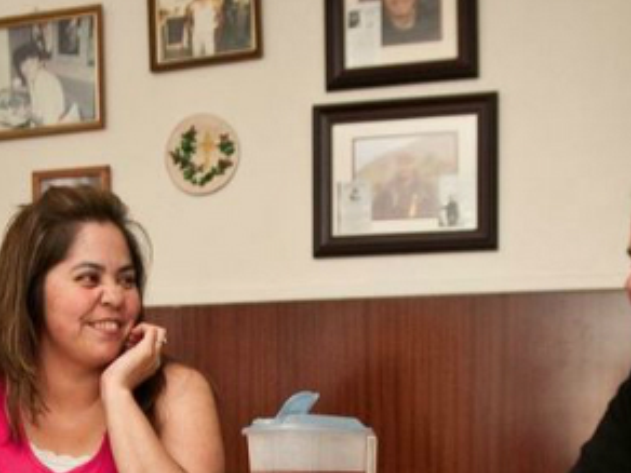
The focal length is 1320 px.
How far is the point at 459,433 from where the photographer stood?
10.9 ft

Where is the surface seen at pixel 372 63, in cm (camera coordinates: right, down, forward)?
(15, -44, 341)

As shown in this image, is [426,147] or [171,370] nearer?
[171,370]

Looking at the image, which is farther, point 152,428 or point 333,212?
point 333,212

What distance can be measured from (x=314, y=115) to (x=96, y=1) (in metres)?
0.75

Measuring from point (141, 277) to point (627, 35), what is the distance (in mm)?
1516

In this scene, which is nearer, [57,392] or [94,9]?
[57,392]

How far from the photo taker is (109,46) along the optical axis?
368cm

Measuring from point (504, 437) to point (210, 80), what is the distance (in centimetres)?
122

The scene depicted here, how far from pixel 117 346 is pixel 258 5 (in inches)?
61.8

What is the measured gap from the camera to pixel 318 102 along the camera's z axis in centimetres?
347

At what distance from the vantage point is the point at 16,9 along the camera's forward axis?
377 centimetres

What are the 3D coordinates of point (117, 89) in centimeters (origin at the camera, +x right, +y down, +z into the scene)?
(-55, -41, 366)

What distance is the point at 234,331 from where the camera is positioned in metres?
3.49

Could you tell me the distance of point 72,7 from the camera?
371 centimetres

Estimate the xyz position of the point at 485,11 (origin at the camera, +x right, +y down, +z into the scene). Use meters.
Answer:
(0.43, -0.57, 3.36)

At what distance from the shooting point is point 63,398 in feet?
7.22

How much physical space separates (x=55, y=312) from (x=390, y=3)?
61.5 inches

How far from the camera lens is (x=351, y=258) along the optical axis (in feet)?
11.3

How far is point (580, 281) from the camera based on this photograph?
3.25 meters

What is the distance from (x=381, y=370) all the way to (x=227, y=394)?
42cm
